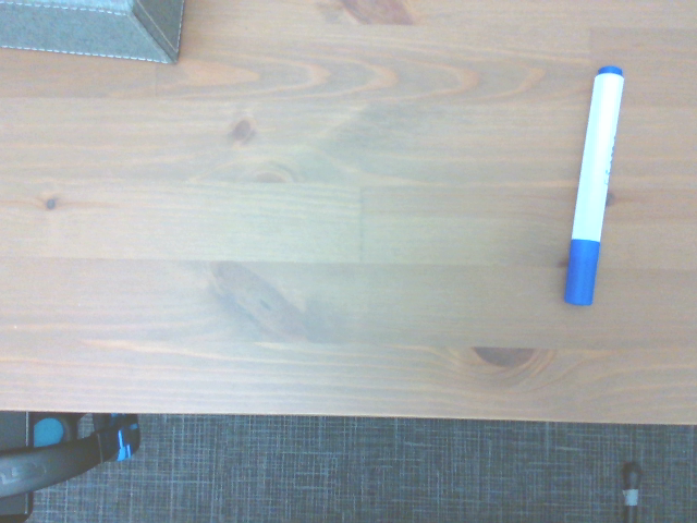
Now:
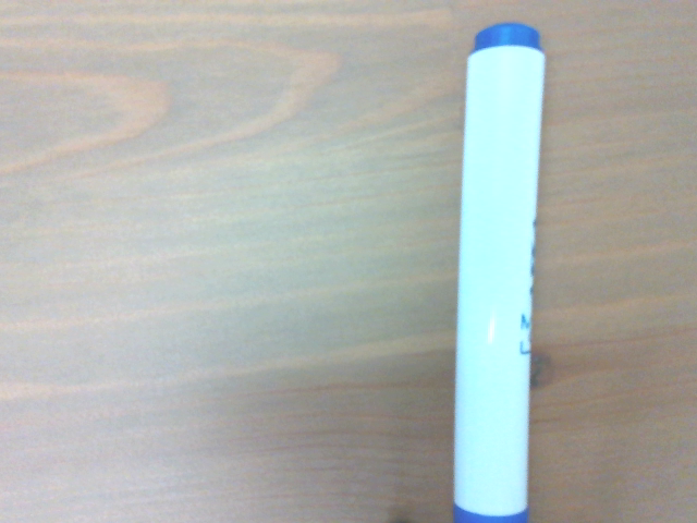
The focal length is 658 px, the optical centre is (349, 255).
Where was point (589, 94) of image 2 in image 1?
[640, 96]
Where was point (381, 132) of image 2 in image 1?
[558, 101]
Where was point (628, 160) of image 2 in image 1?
[652, 123]
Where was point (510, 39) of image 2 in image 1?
[611, 71]
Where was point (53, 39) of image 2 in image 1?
[437, 51]
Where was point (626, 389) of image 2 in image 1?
[642, 210]
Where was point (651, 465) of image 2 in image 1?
[648, 241]
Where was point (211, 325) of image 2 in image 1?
[483, 166]
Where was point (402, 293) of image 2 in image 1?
[559, 163]
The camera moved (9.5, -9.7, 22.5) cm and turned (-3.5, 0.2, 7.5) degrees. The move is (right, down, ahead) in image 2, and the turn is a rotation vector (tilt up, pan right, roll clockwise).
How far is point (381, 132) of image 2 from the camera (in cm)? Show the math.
Same point in image 1: (558, 101)
Lens distortion: small
With the camera's turn undone = (558, 101) rotated by (3.5, -0.2, -7.5) degrees = (534, 32)
Disparity in x = 534 - 381 = 153 px
Pixels from centre = 534 - 349 = 185 px
Depth = (focal length * move right - pixels from centre * move ahead) / disparity = (658 * 9.5 - 185 * 22.5) / 153 = (6251 - 4162.5) / 153 = 2088.5 / 153 = 13.7 cm
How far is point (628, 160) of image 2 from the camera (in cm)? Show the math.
Same point in image 1: (652, 123)
Lens distortion: small
With the camera's turn undone = (652, 123) rotated by (3.5, -0.2, -7.5) degrees = (631, 42)
Disparity in y = 42 - 160 = -118 px
Pixels from centre = 42 - 255 = -213 px
Depth = (focal length * move down - pixels from centre * move ahead) / disparity = (658 * (-9.7) - (-213) * 22.5) / (-118) = (-6382.6 - (-4792.5)) / (-118) = -1590.1 / (-118) = 13.5 cm
